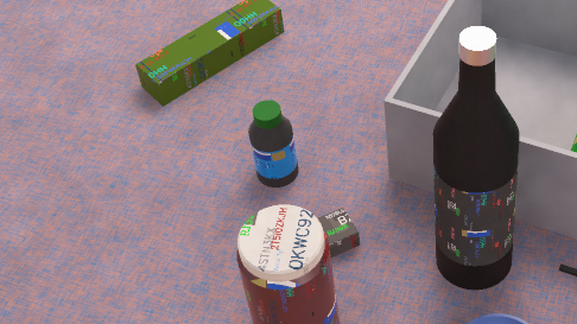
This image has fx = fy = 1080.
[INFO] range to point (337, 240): 43.4 inches
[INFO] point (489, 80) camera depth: 35.1 inches
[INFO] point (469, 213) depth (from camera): 38.7 inches
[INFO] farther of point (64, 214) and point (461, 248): point (64, 214)
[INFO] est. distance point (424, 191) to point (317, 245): 10.1 inches
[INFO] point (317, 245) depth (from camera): 37.0 inches
